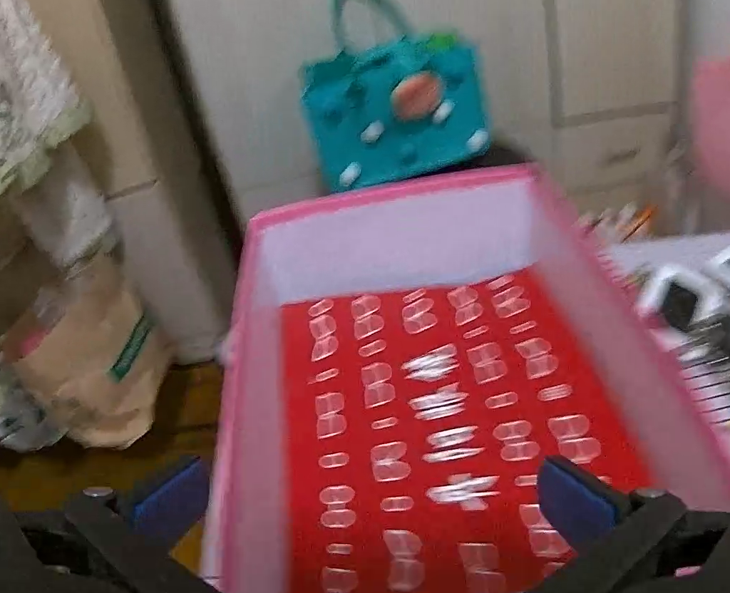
Q: Which one is deeper in the image, pixel (219, 274) or pixel (263, 288)?
A: pixel (219, 274)
Q: Is pixel (458, 291) less than 600 mm from the camera?
A: yes
Q: Tell me which of pixel (93, 432) and pixel (402, 410) is more distant from the lens.
A: pixel (93, 432)
Q: how far between pixel (458, 291) and pixel (402, 410)
[mm] Digits only.
A: 113
Q: Estimate how far from the lens pixel (38, 81) is. [mm] Digits only.
A: 790
